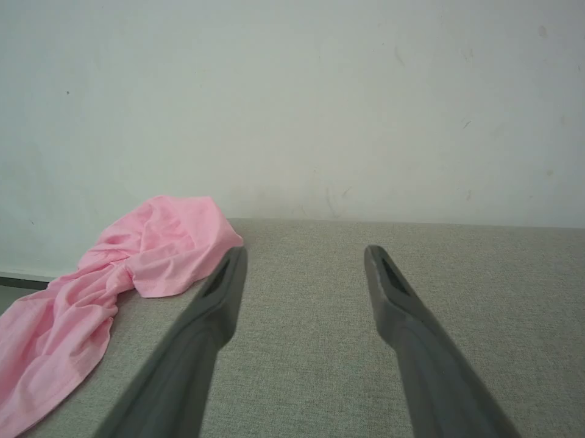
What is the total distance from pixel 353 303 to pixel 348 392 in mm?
94

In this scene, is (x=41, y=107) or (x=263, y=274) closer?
(x=263, y=274)

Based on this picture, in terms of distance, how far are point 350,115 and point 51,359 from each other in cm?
49.6

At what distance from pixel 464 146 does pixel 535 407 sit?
420 millimetres

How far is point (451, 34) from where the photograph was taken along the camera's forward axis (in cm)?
40.0

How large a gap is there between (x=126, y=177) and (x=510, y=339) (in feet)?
2.336

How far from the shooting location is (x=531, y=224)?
0.550 m

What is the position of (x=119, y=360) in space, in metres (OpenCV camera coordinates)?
(-0.165, 0.135, 0.296)

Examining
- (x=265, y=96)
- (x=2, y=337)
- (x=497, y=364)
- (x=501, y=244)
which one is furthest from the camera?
(x=265, y=96)

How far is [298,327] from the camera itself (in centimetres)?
29.4

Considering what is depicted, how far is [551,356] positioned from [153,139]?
66.7 cm

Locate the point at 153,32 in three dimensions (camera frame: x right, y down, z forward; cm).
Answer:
(-22.5, -30.4, 48.3)

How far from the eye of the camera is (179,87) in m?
0.529

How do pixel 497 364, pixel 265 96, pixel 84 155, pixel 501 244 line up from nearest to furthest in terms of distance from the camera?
pixel 497 364, pixel 501 244, pixel 265 96, pixel 84 155

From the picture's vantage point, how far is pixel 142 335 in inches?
12.41

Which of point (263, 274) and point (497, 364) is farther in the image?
point (263, 274)

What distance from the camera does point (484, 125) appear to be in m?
0.463

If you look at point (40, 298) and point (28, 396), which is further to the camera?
point (40, 298)

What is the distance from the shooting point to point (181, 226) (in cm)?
41.0

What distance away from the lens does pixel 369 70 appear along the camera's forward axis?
1.491 feet

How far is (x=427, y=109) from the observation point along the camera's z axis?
469mm

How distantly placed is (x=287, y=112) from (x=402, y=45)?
0.212 meters

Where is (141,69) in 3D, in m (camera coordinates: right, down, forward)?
(-0.261, -0.259, 0.520)
